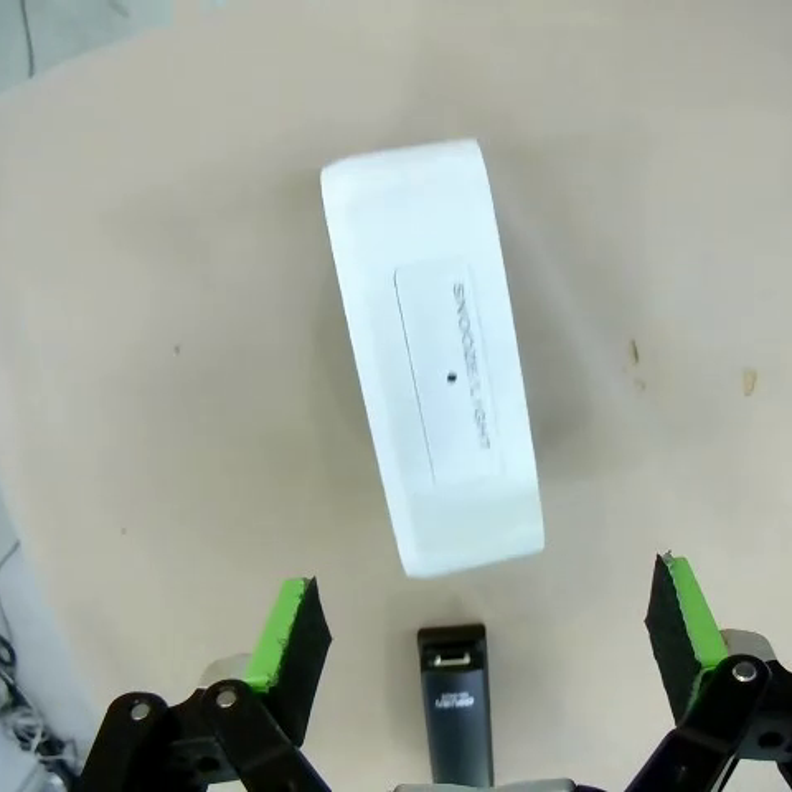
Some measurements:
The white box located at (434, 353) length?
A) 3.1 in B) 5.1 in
B
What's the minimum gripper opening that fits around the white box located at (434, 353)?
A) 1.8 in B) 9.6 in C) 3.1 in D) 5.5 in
A
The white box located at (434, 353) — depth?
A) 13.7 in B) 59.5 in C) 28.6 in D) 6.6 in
D
